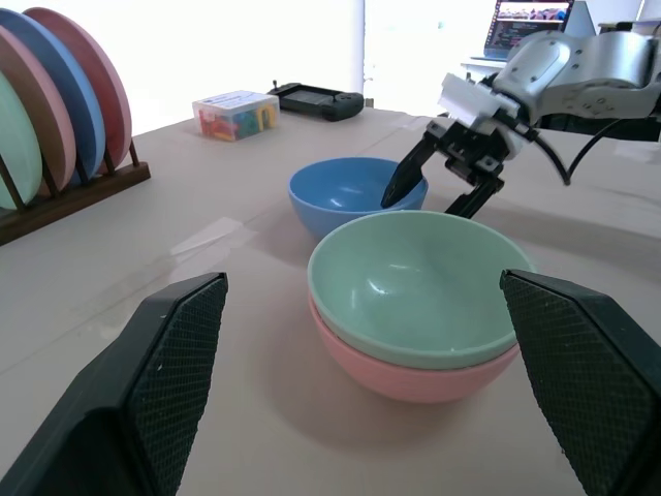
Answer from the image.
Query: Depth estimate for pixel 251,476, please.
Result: From the viewpoint of this photo, pixel 251,476 is 20.6 centimeters away.
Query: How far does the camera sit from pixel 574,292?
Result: Looking through the camera, pixel 574,292 is about 7.8 centimeters away.
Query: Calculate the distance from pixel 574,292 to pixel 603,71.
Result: The estimated distance from pixel 603,71 to pixel 574,292 is 32.3 centimeters.
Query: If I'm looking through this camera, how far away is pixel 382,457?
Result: From where the picture was taken, pixel 382,457 is about 21.1 centimeters away.
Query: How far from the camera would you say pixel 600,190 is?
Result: Pixel 600,190 sits 46.6 centimeters from the camera.
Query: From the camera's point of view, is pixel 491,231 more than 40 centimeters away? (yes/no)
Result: No
